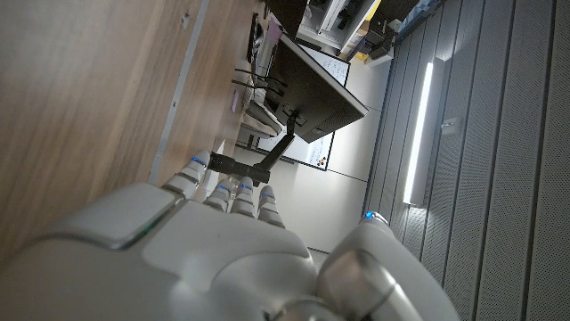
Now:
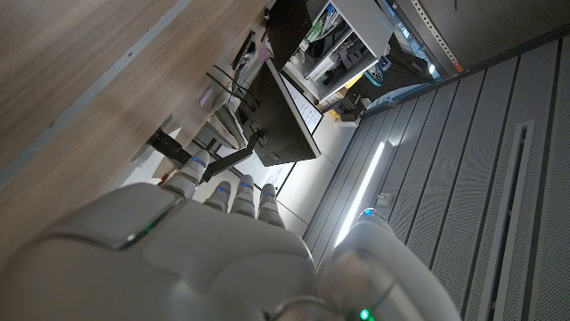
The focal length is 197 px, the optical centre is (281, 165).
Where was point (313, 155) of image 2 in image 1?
[360, 114]
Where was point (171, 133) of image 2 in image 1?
[219, 149]
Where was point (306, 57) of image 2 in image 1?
[312, 8]
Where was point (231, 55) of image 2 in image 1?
[244, 49]
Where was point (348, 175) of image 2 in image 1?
[397, 115]
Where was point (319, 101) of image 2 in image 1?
[340, 49]
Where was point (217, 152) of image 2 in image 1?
[259, 146]
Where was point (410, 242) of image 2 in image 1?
[499, 163]
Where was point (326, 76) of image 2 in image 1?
[340, 18]
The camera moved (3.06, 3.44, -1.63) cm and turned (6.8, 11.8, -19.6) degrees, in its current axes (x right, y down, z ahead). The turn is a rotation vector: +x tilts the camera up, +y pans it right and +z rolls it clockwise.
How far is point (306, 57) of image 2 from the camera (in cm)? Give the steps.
Match in image 1: (312, 8)
Lens distortion: small, but non-square pixels can throw off triangulation
Estimated depth ≈ 232.0 cm
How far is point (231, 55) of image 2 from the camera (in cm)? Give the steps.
Match in image 1: (244, 49)
Lens distortion: small, but non-square pixels can throw off triangulation
Estimated depth ≈ 72.9 cm
